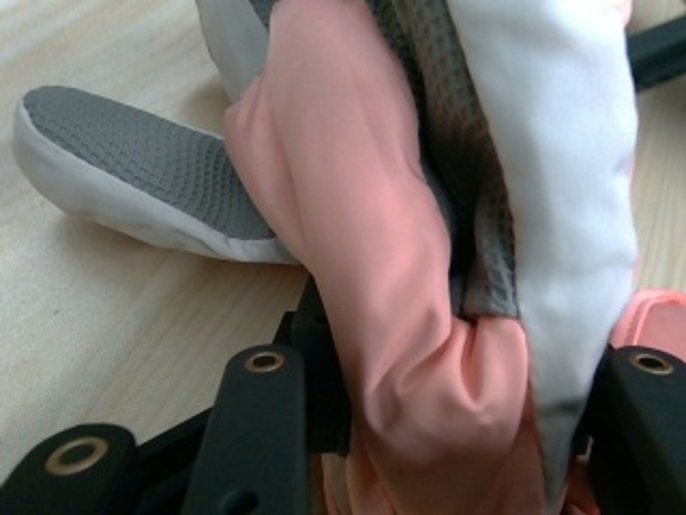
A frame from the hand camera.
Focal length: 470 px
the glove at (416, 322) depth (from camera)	0.07 metres
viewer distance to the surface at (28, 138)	0.08 metres
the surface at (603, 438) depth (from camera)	0.07 metres
